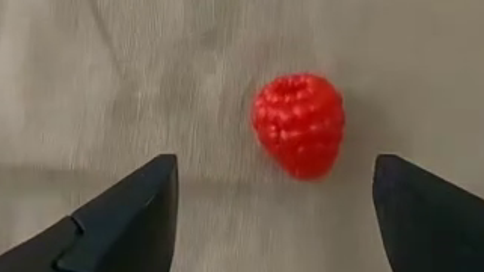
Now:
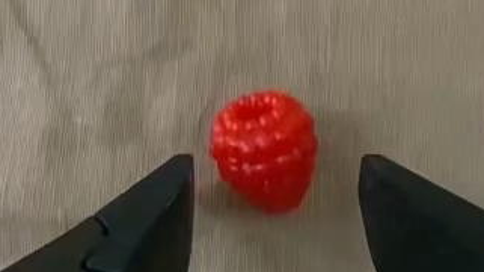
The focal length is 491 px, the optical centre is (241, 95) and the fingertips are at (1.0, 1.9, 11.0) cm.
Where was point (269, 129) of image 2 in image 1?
[304, 102]
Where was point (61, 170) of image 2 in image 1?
[123, 133]
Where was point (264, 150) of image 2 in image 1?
[299, 121]
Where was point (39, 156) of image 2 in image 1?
[106, 122]
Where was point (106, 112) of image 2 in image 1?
[162, 87]
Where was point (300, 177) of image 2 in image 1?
[330, 146]
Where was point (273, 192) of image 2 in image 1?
[305, 158]
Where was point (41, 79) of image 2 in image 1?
[108, 57]
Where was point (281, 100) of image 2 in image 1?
[315, 79]
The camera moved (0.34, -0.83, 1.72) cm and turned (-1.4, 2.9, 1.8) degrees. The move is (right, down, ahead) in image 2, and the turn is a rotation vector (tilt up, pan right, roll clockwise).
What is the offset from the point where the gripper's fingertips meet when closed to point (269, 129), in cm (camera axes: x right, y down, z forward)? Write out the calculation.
Same point in image 1: (304, 102)
Lens distortion: small
With the camera's turn undone = (304, 102) rotated by (1.4, -2.9, -1.8) degrees = (279, 88)
Parallax in y = 88 - 129 = -41 px
Pixels from centre = 88 - 95 = -7 px
Depth = (focal length * move down - pixels from centre * move ahead) / parallax = (491 * (-0.83) - (-7) * 1.72) / (-41) = (-407.53 - (-12.04)) / (-41) = -395.49 / (-41) = 9.6 cm
Right of the camera = (x - centre x) * depth / focal length = (269 - 241) * 9.6 / 491 = 0.5 cm
Down from the camera = (y - centre y) * depth / focal length = (129 - 95) * 9.6 / 491 = 0.7 cm
Offset = (right, down, depth) - fingertips = (0.5, 0.7, 9.6) - (1.0, 1.9, 11.0) = (-0.5, -1.2, -1.4) cm
Between the fingers? maybe
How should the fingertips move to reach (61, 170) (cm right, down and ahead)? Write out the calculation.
Same point in image 1: (123, 133)
Lens distortion: small
With the camera's turn undone = (123, 133) rotated by (1.4, -2.9, -1.8) degrees = (98, 126)
Parallax in y = 126 - 170 = -44 px
Pixels from centre = 126 - 95 = 31 px
Depth = (focal length * move down - pixels from centre * move ahead) / parallax = (491 * (-0.83) - 31 * 1.72) / (-44) = (-407.53 - 53.32) / (-44) = -460.85 / (-44) = 10.5 cm
Right of the camera = (x - centre x) * depth / focal length = (61 - 241) * 10.5 / 491 = -3.8 cm
Down from the camera = (y - centre y) * depth / focal length = (170 - 95) * 10.5 / 491 = 1.6 cm
Offset = (right, down, depth) - fingertips = (-3.8, 1.6, 10.5) - (1.0, 1.9, 11.0) = (-4.8, -0.3, -0.5) cm
Between the fingers? maybe
